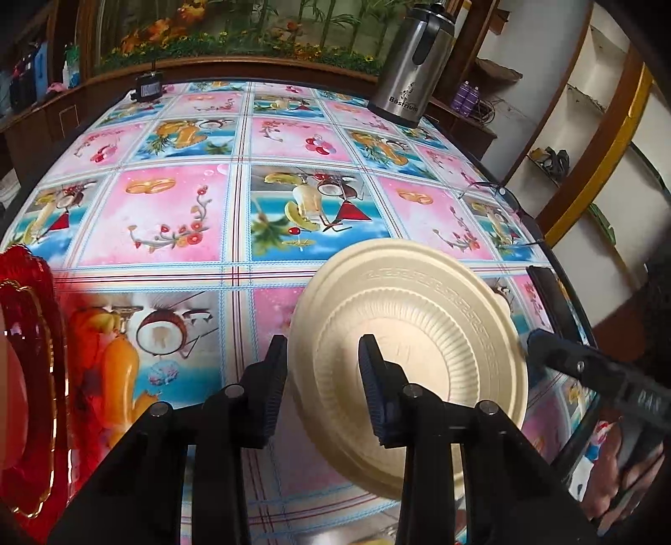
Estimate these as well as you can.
Input: How long would a straight line from the cream plate located at <411, 356> to the tablecloth located at <176, 210> be?
[1] 4.0 in
[2] 1.9 in
[3] 8.3 in
[4] 17.4 in
Output: [3]
Input: Please estimate how far the spot at <160, 94> lies from the spot at <300, 71>.
[1] 33.7 in
[2] 17.5 in
Output: [1]
Input: is the camera less than 8 in away from the spot at <372, 442>
[1] Yes
[2] No
Output: [1]
Input: Depth of the cream plate located at <411, 356> from the viewer?
[1] 6.0 in
[2] 3.0 in
Output: [1]
Input: Roughly how far is the spot at <480, 110> from the spot at <266, 491> in the actual scene?
[1] 314.5 in
[2] 654.0 in
[3] 151.2 in
[4] 72.7 in
Output: [4]
Input: the depth at the tablecloth located at <176, 210>?
[1] 4.3 in
[2] 7.4 in
Output: [2]
